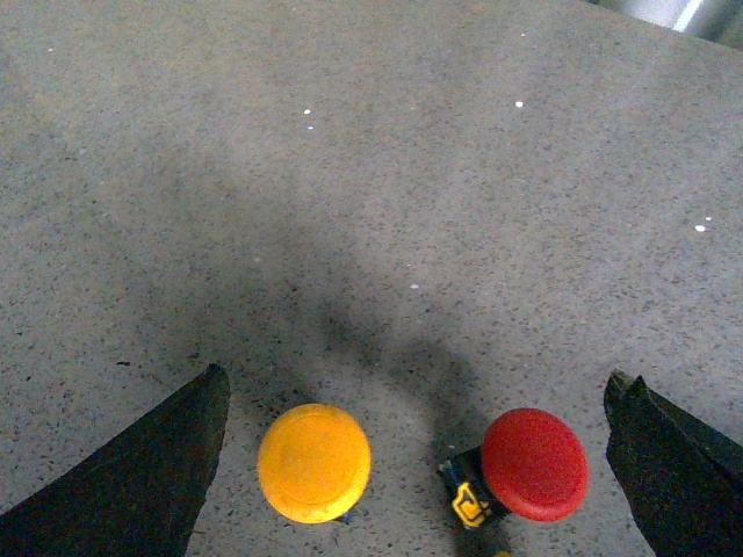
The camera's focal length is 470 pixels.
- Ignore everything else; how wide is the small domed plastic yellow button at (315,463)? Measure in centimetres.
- about 3.7 cm
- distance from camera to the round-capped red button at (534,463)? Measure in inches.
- about 6.2 in
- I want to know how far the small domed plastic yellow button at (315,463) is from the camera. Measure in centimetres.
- about 14.7 cm
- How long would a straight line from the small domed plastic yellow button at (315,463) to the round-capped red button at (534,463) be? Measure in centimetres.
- about 7.4 cm
